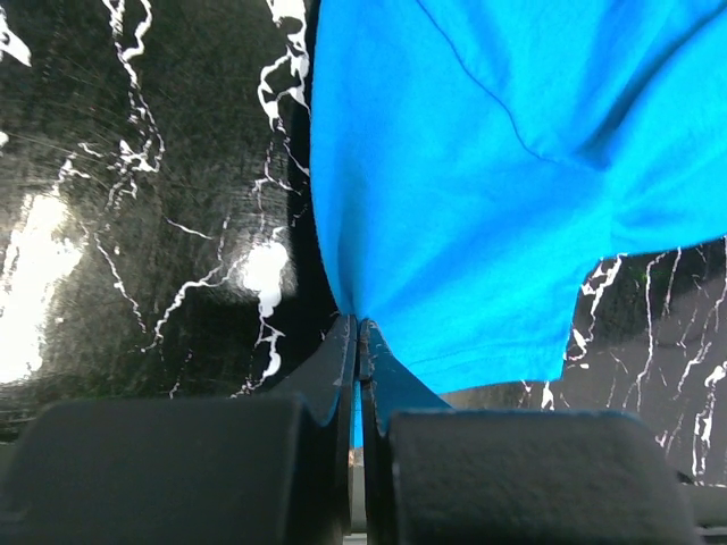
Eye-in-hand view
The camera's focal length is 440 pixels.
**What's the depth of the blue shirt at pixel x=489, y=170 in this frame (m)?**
It's about 0.190 m away.

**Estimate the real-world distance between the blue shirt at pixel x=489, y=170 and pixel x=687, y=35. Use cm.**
13.7 cm or so.

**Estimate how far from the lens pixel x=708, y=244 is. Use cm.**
Close to 28.5 cm.

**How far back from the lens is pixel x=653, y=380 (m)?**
About 0.274 m.

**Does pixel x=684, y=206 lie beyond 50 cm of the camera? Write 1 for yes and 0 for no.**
0

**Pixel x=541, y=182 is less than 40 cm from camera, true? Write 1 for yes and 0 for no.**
1

